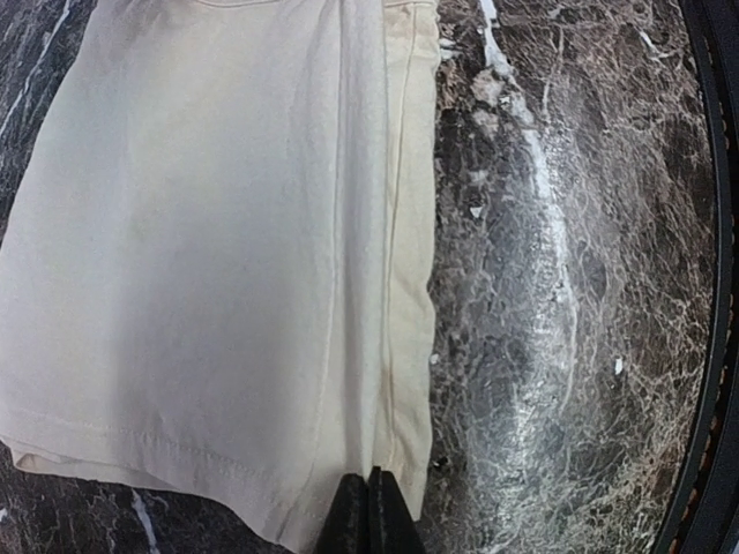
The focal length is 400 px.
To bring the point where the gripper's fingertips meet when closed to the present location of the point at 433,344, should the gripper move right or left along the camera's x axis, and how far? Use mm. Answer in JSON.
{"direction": "right", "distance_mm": 20}

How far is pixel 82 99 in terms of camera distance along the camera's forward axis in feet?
0.45

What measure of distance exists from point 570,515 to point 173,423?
0.14 metres

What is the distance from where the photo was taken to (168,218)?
4.91 inches

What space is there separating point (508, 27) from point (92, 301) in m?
0.19

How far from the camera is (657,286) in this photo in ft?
0.36

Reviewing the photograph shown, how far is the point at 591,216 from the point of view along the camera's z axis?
11.4 cm

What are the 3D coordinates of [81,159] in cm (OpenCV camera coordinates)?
(-11.7, -5.0, 13.3)

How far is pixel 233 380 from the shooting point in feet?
0.40

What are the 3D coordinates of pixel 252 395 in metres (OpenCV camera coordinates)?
(-0.034, 0.037, 0.120)

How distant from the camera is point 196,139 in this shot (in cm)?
12.5

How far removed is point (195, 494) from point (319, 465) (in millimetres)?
54

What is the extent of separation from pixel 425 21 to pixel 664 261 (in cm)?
12.2

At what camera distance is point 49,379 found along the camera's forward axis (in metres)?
0.13

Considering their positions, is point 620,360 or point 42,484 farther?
point 42,484

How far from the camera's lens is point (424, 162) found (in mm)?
120

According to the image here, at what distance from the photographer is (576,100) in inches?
4.59

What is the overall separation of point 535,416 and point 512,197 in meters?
0.07

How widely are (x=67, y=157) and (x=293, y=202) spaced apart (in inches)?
4.43

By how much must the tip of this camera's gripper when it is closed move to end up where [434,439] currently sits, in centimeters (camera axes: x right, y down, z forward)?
(2.1, -0.3, 2.4)

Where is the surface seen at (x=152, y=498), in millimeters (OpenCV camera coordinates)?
(-83, 88, 127)

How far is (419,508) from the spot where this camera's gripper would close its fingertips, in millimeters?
36

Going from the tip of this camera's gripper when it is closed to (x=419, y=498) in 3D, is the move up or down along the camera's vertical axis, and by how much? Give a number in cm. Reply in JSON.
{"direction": "down", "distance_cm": 1.8}
